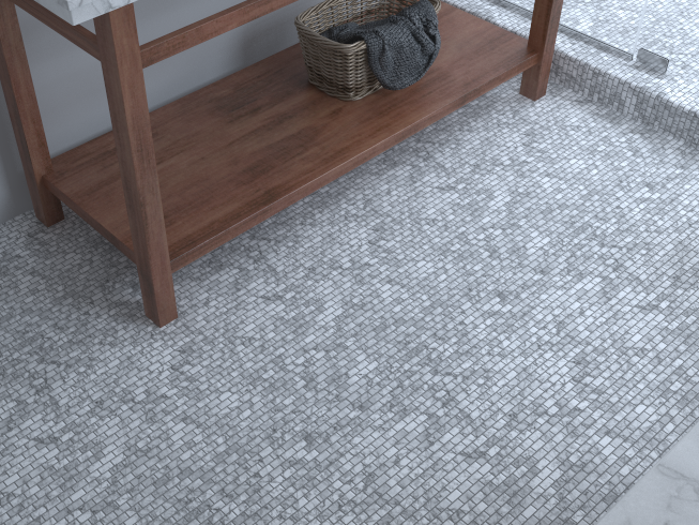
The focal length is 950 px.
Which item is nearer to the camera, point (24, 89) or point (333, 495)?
point (333, 495)

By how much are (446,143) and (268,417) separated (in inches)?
44.1

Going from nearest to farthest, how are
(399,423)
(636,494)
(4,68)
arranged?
1. (636,494)
2. (399,423)
3. (4,68)

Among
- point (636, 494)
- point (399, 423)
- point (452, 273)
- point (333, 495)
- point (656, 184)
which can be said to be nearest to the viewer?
point (636, 494)

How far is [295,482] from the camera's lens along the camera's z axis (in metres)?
1.90

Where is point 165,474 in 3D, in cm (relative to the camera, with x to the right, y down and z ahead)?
(-38, 43, 191)

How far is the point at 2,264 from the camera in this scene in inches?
93.1

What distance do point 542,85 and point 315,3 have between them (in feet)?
2.42

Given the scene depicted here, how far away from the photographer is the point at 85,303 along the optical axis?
7.43 feet

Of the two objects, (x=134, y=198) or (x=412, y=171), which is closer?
(x=134, y=198)

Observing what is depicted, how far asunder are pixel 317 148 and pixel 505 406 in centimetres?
85

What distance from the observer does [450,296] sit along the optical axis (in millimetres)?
2316

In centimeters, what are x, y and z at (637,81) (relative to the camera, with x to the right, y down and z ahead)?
(84, -53, 286)

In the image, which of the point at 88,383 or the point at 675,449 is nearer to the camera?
the point at 675,449

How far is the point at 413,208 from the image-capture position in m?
2.57

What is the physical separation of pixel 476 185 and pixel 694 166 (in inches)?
24.4

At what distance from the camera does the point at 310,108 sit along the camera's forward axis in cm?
262

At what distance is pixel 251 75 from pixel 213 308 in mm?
807

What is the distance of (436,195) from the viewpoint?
8.56 feet

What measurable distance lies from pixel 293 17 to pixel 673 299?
1384 millimetres

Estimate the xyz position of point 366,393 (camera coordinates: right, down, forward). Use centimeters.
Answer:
(4, 29, 208)

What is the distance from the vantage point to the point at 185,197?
2317mm

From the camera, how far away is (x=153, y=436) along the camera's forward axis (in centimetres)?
198
